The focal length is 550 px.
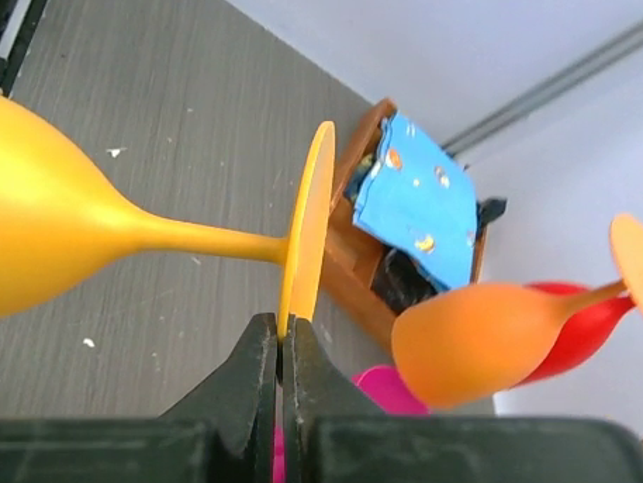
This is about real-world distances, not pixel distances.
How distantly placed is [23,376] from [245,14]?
0.57 m

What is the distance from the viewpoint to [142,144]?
0.55m

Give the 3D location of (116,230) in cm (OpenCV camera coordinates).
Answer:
(-5.9, -0.3, 15.5)

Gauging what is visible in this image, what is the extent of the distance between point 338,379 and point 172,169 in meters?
0.50

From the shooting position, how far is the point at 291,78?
77.5 cm

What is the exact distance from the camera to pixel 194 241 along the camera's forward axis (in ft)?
0.52

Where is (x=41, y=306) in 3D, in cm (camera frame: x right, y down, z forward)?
(-21.7, 5.0, 41.3)

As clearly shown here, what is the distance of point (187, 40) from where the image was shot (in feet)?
2.16

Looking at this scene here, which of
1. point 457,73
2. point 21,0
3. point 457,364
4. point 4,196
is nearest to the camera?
point 4,196

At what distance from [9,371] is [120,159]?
0.736 ft

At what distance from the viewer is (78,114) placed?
0.51 metres

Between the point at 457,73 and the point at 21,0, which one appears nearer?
the point at 21,0

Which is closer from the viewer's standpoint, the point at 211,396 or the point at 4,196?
the point at 211,396

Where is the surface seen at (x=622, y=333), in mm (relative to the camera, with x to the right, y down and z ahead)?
(391, 119, 735)

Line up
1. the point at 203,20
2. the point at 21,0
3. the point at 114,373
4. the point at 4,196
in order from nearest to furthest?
the point at 4,196 → the point at 114,373 → the point at 21,0 → the point at 203,20

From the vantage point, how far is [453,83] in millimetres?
939

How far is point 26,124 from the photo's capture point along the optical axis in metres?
0.15

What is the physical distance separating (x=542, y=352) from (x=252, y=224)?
340 millimetres

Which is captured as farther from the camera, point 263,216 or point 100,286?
point 263,216

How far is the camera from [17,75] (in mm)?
481

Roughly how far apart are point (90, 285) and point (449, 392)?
29.6 centimetres

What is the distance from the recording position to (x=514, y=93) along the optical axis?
96.2 cm
